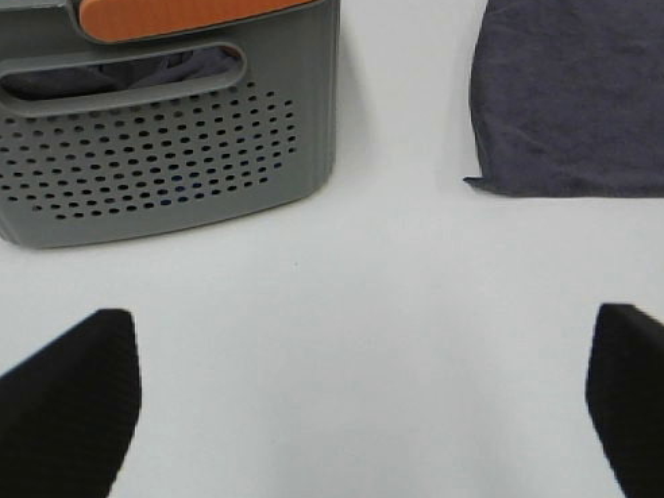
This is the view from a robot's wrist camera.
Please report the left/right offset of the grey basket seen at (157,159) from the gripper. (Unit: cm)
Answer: left by 11.6 cm
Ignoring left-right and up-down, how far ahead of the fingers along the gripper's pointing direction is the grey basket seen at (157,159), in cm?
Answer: 26.8 cm
